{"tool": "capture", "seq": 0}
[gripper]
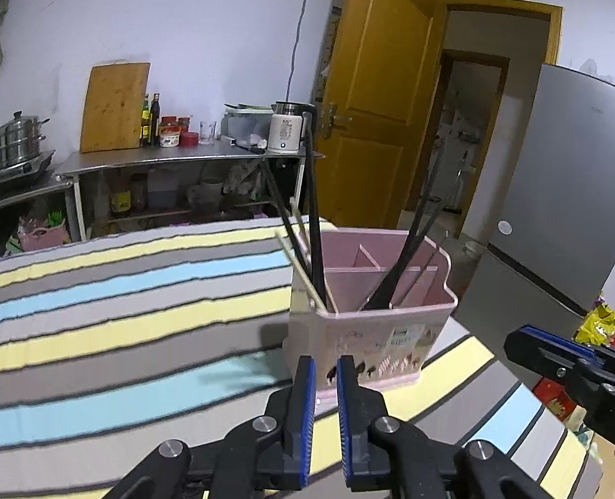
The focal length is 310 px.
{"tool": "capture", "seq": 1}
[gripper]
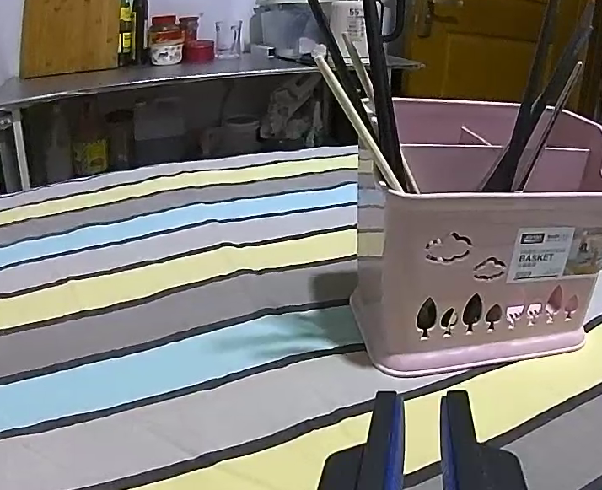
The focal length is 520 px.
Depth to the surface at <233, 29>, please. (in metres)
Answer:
1.51 m
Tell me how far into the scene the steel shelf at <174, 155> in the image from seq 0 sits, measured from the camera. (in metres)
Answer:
1.12 m
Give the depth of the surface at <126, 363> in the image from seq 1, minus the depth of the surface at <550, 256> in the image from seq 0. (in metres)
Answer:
-0.50 m
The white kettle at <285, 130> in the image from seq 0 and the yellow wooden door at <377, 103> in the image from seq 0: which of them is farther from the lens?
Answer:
The yellow wooden door
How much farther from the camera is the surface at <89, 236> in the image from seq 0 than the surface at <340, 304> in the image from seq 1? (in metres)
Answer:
0.76 m
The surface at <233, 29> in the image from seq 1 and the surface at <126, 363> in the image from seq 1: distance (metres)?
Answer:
1.42 m
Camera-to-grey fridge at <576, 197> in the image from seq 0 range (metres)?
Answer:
0.70 m
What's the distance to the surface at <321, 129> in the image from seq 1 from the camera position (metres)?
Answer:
1.74 m
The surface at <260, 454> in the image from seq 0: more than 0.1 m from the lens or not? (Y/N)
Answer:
N
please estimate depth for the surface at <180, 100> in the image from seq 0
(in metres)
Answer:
1.35 m
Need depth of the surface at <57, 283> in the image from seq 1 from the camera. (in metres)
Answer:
0.39 m
